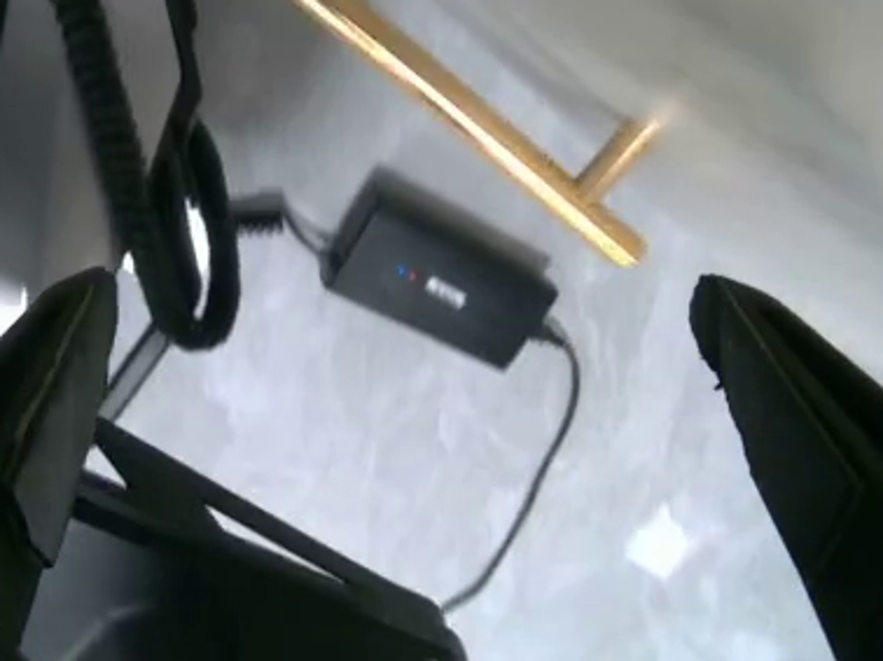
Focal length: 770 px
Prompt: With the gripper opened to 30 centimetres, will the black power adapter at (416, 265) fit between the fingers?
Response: Yes.

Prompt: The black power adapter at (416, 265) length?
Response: 24.7 centimetres.

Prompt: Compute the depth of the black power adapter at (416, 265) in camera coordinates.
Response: 78.3 centimetres.

